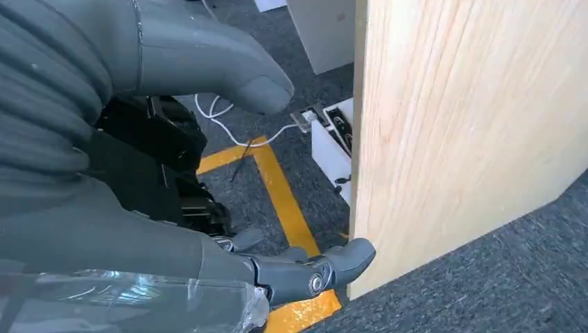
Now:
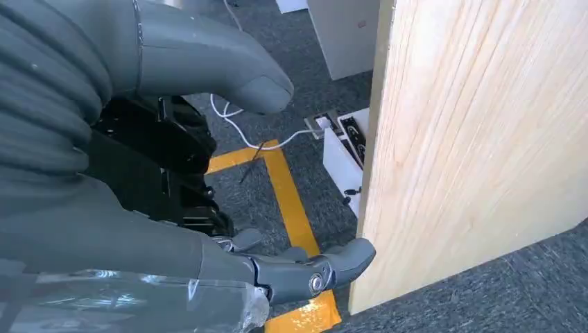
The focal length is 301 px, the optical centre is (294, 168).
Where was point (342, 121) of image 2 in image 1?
[327, 112]
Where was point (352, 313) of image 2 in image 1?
[351, 298]
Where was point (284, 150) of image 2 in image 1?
[273, 146]
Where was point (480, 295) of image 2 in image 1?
[472, 270]
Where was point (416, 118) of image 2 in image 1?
[398, 92]
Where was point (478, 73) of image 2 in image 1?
[452, 45]
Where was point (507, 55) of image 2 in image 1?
[479, 26]
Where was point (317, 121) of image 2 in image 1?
[303, 115]
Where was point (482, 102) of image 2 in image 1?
[459, 74]
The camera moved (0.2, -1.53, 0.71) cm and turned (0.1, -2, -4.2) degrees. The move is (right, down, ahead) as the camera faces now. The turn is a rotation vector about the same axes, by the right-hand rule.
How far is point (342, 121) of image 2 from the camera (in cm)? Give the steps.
In image 1: (327, 112)
Lens distortion: small
With the camera's turn undone = (327, 112) rotated by (-0.1, 2, 4.2) degrees = (342, 115)
Disparity in y = 115 - 121 = -6 px, too small to triangulate
Depth ≈ 80.7 cm
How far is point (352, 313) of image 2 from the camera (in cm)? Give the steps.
In image 1: (351, 298)
Lens distortion: small
With the camera's turn undone = (351, 298) rotated by (-0.1, 2, 4.2) degrees = (352, 304)
Disparity in y = 304 - 313 = -9 px, too small to triangulate
Depth ≈ 61.5 cm
